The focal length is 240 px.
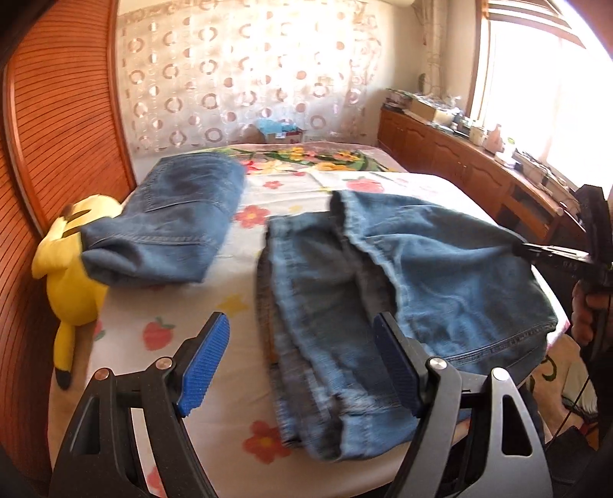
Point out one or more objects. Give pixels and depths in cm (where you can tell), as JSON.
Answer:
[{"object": "pants", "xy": [403, 275]}, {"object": "yellow plush", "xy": [73, 268]}, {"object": "bed", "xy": [268, 184], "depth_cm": 38.9}]

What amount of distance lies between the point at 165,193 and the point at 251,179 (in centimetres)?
16.1

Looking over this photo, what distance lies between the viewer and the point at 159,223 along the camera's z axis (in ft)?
0.768

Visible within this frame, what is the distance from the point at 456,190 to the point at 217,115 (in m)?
1.863

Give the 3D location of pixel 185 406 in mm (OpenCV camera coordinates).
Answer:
(-36, 47, 57)

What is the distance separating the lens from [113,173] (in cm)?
77.9

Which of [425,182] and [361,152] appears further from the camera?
[361,152]

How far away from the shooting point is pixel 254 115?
5.600ft

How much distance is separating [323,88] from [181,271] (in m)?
2.037

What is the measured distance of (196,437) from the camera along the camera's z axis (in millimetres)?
121

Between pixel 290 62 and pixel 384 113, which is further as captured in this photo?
pixel 384 113

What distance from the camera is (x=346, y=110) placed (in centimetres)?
178.7

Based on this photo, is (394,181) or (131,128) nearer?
(394,181)

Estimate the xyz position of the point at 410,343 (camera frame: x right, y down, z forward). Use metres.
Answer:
(0.043, 0.034, 0.080)

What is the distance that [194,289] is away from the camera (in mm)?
221

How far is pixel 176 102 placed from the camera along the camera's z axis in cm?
144.3

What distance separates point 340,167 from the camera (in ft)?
3.685

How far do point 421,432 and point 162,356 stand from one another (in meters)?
0.196
